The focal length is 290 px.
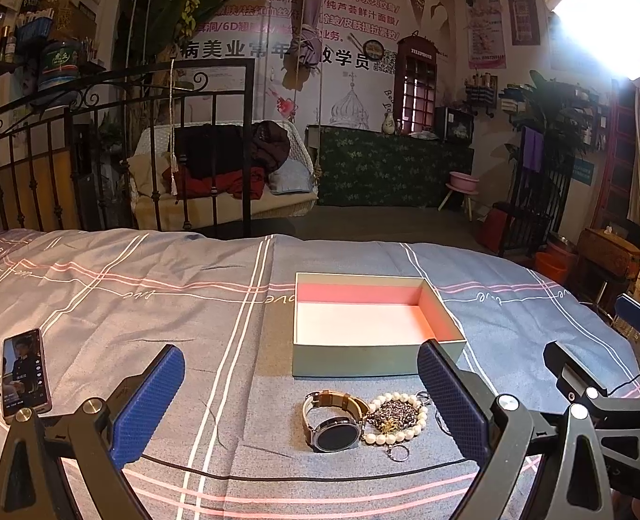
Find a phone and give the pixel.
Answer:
[25,373]

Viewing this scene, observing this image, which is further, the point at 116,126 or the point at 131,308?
the point at 116,126

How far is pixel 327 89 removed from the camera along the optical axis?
2.577m

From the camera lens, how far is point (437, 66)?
271.7cm

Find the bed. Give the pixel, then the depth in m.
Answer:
[113, 302], 0.381 m

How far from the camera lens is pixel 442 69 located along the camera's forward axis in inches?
109.06

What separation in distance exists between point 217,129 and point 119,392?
6.296 ft

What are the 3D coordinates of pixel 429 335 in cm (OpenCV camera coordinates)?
(15.4, 10.5, 37.7)

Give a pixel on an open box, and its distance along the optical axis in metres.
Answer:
(373,361), 0.296 metres

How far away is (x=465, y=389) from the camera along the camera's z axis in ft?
0.243

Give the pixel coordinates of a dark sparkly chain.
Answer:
(390,413)

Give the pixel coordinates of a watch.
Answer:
(335, 432)

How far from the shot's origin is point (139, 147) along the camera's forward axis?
154.4 cm

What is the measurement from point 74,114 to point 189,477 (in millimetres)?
1186

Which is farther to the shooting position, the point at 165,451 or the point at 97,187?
the point at 97,187

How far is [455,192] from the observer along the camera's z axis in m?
2.915

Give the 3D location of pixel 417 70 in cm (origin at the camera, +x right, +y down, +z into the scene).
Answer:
(115.2, -215.8, 268.3)

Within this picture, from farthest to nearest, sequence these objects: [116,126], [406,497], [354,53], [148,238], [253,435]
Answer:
[354,53]
[116,126]
[148,238]
[253,435]
[406,497]

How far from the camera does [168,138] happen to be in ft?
5.189

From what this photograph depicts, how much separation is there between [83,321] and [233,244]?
0.356m

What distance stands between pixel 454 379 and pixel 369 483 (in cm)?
17.9

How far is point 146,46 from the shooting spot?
135.3 centimetres
